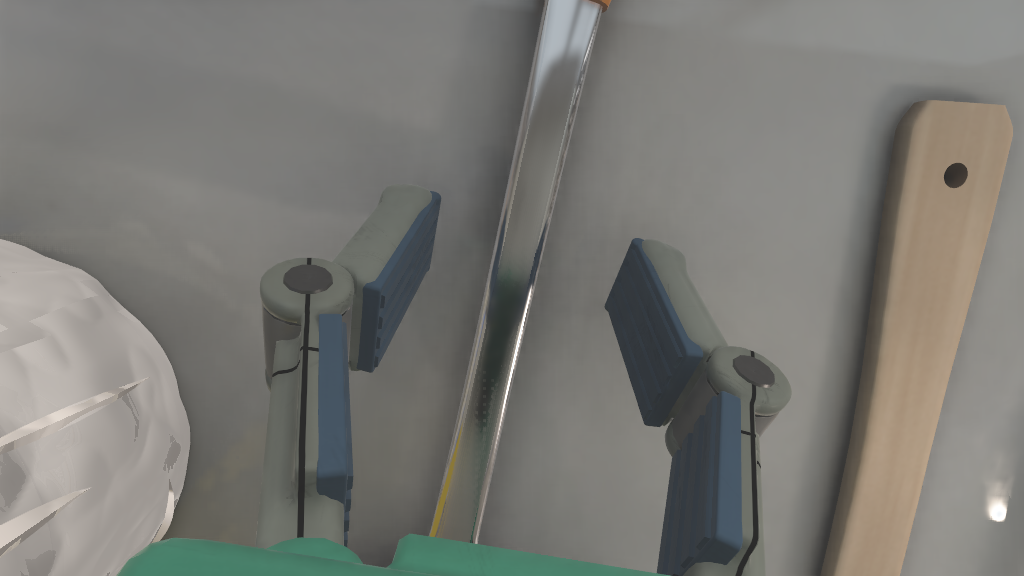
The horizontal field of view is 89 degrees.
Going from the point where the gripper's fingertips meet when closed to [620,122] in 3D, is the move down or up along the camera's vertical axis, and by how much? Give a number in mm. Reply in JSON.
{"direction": "up", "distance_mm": 44}

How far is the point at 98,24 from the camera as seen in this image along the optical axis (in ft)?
0.448

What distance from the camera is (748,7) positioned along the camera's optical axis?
144mm

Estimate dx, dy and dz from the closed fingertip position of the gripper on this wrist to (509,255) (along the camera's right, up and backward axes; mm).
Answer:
(-4, 5, -13)

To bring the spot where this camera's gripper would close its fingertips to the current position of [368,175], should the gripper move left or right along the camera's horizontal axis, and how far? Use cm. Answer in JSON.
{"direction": "left", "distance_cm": 4.4}

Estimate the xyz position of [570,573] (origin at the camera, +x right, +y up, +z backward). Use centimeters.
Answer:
(0.6, -2.7, -5.0)

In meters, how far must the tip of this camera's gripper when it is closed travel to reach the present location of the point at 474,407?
0.044

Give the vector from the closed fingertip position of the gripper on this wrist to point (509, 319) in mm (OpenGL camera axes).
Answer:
(-4, -12, -16)

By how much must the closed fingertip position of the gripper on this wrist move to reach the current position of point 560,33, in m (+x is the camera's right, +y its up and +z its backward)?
(0.008, 0.060, -0.004)

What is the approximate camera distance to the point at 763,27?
0.146 metres

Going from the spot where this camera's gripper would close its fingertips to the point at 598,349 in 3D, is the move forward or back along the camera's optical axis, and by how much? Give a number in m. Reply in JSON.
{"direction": "forward", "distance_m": 0.036}

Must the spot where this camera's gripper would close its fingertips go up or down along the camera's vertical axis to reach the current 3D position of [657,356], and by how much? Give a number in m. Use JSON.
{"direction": "down", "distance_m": 0.017}

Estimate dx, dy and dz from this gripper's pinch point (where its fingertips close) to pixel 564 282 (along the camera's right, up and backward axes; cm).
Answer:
(1.2, -0.2, -3.1)

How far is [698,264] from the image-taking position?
0.522 feet

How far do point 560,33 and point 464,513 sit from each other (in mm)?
134

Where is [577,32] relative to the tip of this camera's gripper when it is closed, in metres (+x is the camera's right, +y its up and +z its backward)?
(0.013, 0.061, -0.005)

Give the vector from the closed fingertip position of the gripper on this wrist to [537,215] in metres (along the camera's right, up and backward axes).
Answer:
(0.003, 0.016, -0.011)

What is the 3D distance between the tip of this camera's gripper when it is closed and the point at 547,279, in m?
0.031
